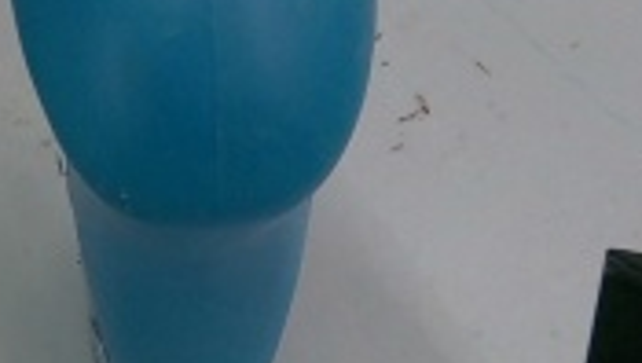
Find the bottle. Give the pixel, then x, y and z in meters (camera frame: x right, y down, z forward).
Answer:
[196,130], at (-0.016, -0.007, 0.101)

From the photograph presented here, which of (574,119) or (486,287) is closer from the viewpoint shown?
(486,287)

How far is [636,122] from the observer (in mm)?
318

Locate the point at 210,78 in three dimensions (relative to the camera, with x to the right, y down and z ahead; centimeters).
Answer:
(-1.4, -1.3, 10.0)

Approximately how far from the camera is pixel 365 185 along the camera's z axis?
285 mm

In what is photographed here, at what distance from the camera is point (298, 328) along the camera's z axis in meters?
0.25

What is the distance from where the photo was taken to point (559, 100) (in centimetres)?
31.8

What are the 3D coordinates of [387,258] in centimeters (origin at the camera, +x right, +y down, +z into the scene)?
(2.0, 2.6, 27.1)

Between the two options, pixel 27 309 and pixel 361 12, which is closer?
pixel 361 12

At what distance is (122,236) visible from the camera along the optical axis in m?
0.12

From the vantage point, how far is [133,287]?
0.14 m

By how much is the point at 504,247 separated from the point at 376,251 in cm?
4.3

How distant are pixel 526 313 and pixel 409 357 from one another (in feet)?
0.14

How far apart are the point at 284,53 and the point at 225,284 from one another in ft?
0.16

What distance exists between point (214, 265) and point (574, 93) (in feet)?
0.73

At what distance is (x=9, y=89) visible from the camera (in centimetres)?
28.3

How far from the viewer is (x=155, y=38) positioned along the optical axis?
0.10 m

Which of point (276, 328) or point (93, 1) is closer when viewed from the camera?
point (93, 1)
